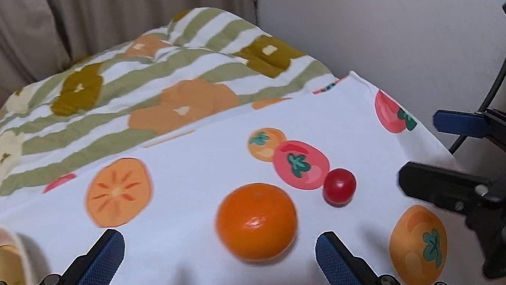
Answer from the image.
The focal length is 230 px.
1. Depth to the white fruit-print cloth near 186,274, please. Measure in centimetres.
around 17.1 centimetres
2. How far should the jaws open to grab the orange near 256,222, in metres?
around 0.058 metres
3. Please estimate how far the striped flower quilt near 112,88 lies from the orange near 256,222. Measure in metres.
around 0.673 metres
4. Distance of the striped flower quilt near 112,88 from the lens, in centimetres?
around 63.3 centimetres
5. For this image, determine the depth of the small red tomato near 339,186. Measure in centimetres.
around 18.0 centimetres
